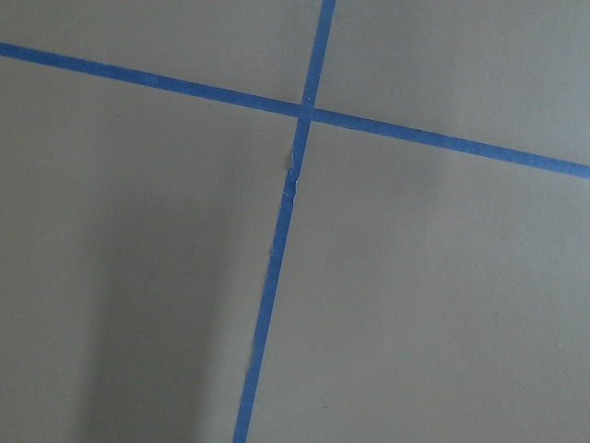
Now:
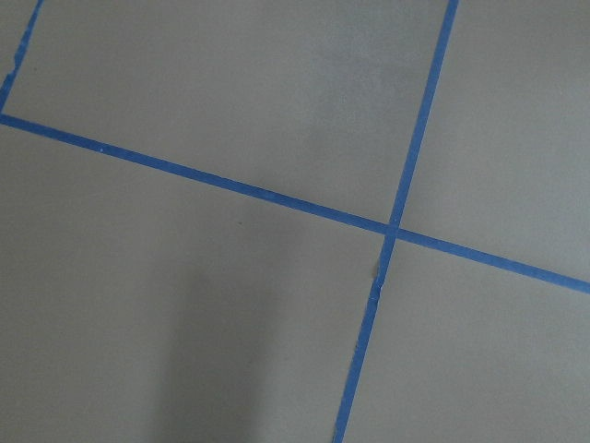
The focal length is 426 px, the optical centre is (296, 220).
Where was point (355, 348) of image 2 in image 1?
[270, 254]
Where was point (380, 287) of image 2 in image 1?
[295, 181]
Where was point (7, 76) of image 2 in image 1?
out of view
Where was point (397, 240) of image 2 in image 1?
[312, 122]
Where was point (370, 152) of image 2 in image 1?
[273, 17]
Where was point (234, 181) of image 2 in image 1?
[106, 65]
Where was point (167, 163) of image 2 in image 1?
[18, 49]
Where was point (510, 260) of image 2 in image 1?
[446, 137]
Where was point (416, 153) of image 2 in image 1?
[330, 14]
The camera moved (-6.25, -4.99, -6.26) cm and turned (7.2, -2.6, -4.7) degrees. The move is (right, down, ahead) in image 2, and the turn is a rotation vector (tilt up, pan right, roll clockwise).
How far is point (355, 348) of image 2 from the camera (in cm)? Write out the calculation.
Match in image 1: (270, 254)
Lens distortion: small
With the camera's turn undone = (270, 254) rotated by (-7.2, 2.6, 4.7) degrees = (284, 307)
Disparity in x = 284 - 355 = -71 px
Pixels from centre = 284 - 296 = -12 px
Depth = (focal length · move right - pixels from centre · move ahead) / disparity = (426 · (-6.25) - (-12) · (-6.26)) / (-71) = (-2662.5 - 75.12) / (-71) = -2737.62 / (-71) = 38.6 cm
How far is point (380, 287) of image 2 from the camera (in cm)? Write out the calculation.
Match in image 1: (295, 181)
Lens distortion: small
With the camera's turn undone = (295, 181) rotated by (-7.2, 2.6, 4.7) degrees = (315, 235)
Disparity in x = 315 - 380 = -65 px
Pixels from centre = 315 - 296 = 19 px
Depth = (focal length · move right - pixels from centre · move ahead) / disparity = (426 · (-6.25) - 19 · (-6.26)) / (-65) = (-2662.5 - (-118.94)) / (-65) = -2543.56 / (-65) = 39.1 cm
